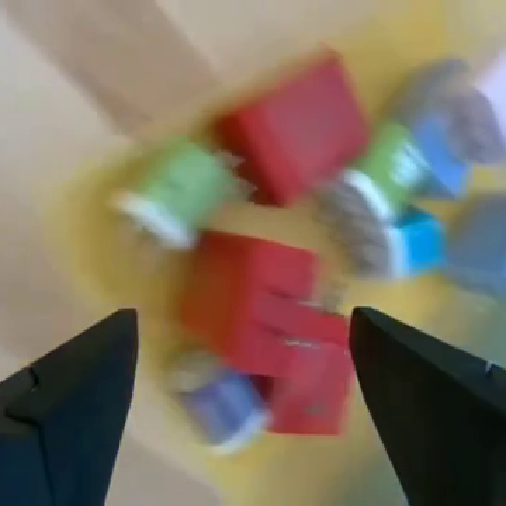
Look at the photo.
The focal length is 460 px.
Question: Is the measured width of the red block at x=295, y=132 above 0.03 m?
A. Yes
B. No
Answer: A

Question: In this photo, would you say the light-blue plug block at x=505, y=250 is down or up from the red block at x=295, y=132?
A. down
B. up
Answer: A

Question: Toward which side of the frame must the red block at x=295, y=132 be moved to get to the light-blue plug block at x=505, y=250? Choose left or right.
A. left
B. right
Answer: B

